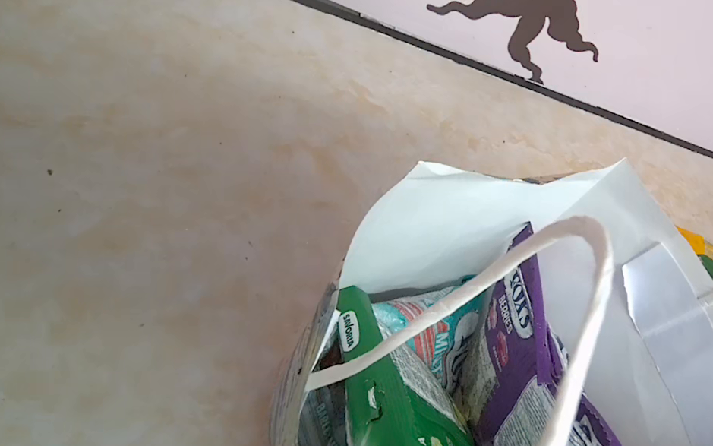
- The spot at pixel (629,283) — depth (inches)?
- 9.2 inches.
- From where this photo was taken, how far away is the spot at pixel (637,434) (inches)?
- 9.4 inches.
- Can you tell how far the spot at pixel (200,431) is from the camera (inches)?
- 14.7 inches.
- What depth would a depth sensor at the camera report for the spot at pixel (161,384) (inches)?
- 15.0 inches.
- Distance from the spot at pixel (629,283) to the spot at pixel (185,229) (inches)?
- 13.0 inches.
